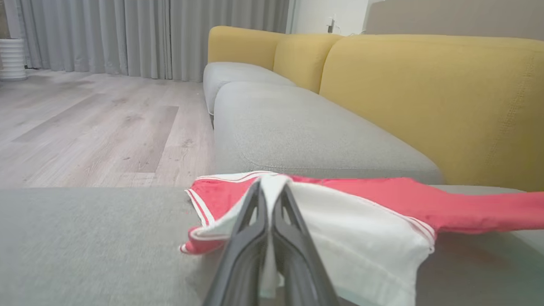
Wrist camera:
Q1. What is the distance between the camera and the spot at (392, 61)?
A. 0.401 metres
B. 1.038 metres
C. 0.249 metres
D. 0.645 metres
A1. B

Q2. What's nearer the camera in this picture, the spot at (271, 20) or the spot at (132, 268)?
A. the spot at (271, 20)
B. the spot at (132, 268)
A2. B

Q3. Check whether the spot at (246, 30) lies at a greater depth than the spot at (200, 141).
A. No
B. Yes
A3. B

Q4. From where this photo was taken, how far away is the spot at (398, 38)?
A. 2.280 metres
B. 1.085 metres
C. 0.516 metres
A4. B

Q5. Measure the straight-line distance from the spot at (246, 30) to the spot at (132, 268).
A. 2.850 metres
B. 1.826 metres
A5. A

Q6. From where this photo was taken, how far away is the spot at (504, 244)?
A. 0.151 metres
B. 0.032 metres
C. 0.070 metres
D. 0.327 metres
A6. D

